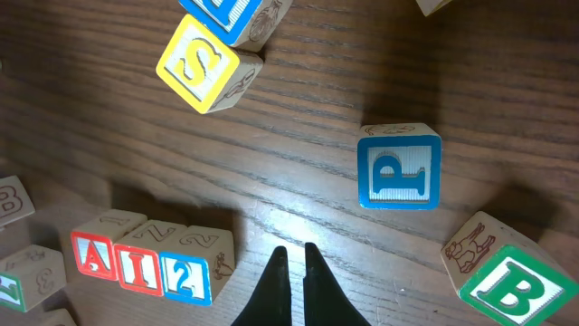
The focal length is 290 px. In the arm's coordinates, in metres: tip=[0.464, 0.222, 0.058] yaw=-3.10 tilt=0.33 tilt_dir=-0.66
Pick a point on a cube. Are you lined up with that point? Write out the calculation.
Cube: pixel (33, 276)
Going straight down, the gripper lands at: (318, 202)
Offset right in the image ≈ -0.195 m
Offset up in the image ≈ -0.068 m
Image right, in the arm's axes = (cos(yaw), sin(yaw)) = (cos(-3.10), sin(-3.10)) = (-0.999, -0.042)
Image up, in the arm's axes = (-sin(yaw), cos(yaw)) = (0.042, -0.999)
Move = offset right × image right + offset up × image up = -0.195 × (-0.999, -0.042) + (-0.068) × (0.042, -0.999) = (0.192, 0.076) m
Goal = tip + move = (0.464, 0.222) + (0.192, 0.076) = (0.656, 0.298) m
Distance to move = √(0.192² + 0.076²) = 0.206 m
Lined up (within 0.02 m)? 0.206 ≥ 0.02, so no
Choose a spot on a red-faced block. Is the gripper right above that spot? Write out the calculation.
Red-faced block: pixel (137, 248)
Going straight down, the gripper lands at: (318, 202)
Offset right in the image ≈ -0.093 m
Offset up in the image ≈ -0.026 m
Image right, in the arm's axes = (cos(yaw), sin(yaw)) = (cos(-3.10), sin(-3.10)) = (-0.999, -0.042)
Image up, in the arm's axes = (-sin(yaw), cos(yaw)) = (0.042, -0.999)
Move = offset right × image right + offset up × image up = -0.093 × (-0.999, -0.042) + (-0.026) × (0.042, -0.999) = (0.092, 0.030) m
Goal = tip + move = (0.464, 0.222) + (0.092, 0.030) = (0.556, 0.252) m
Distance to move = √(0.092² + 0.030²) = 0.097 m
Lined up (within 0.02 m)? 0.097 ≥ 0.02, so no
